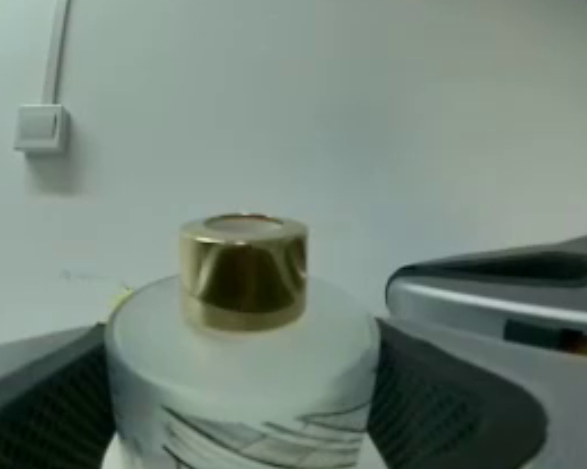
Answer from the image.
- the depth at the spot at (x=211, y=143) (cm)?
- 60.9 centimetres
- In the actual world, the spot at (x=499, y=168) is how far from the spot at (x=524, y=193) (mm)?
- 112 millimetres
